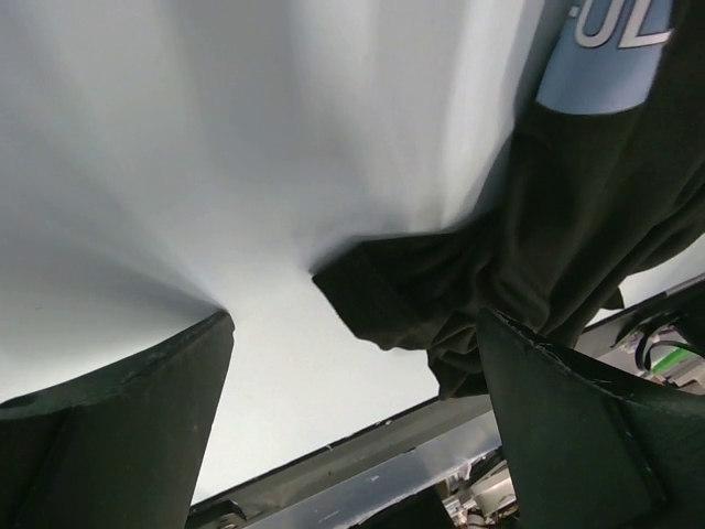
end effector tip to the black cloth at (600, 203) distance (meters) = 0.094
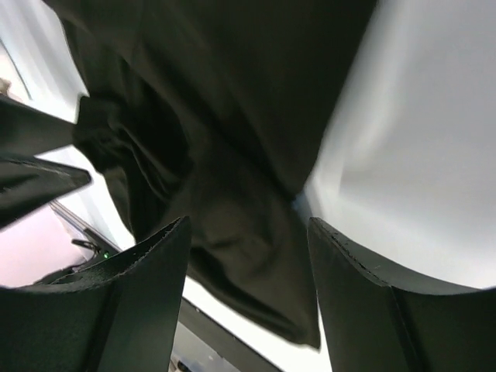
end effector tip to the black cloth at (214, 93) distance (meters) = 0.070
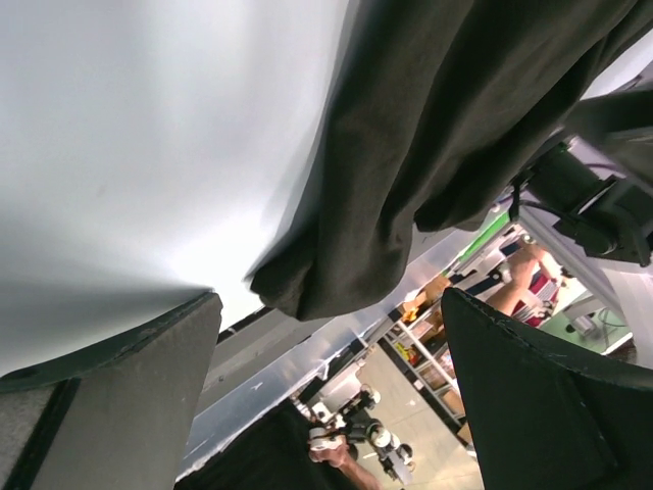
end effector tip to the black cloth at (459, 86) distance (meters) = 0.084
